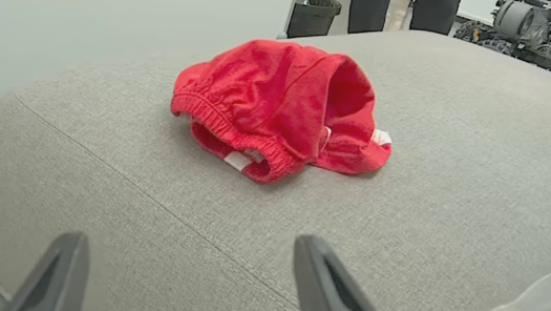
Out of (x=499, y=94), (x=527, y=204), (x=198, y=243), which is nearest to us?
(x=198, y=243)

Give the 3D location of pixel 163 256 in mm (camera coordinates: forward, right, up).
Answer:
(373, -82, -75)

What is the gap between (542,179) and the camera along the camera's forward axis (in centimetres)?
58.4

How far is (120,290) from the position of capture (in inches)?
15.20

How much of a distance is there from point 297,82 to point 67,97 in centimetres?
23.4

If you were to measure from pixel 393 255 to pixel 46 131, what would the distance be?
32.0cm

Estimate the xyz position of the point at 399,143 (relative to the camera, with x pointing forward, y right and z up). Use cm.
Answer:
(53.8, 11.9, 1.0)

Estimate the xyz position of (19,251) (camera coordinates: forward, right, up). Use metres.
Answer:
(0.470, -0.252, -0.093)

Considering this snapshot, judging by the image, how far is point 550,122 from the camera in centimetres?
78.5

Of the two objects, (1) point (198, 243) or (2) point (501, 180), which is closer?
(1) point (198, 243)

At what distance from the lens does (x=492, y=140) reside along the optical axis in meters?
0.637

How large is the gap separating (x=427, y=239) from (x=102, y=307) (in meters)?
0.261

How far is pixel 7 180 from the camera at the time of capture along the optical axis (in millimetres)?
469

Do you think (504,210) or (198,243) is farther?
(504,210)

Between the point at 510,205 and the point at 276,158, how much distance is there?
0.774ft

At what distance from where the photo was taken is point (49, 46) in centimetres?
86.9

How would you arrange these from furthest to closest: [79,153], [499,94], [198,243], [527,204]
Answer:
1. [499,94]
2. [527,204]
3. [79,153]
4. [198,243]

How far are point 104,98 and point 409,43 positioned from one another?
660mm

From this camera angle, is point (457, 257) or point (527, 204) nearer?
point (457, 257)

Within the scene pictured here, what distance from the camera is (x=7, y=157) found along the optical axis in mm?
472

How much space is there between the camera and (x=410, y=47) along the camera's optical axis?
96.3cm

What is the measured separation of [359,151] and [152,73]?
24.2 cm

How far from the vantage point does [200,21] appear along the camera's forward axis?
121.0 cm
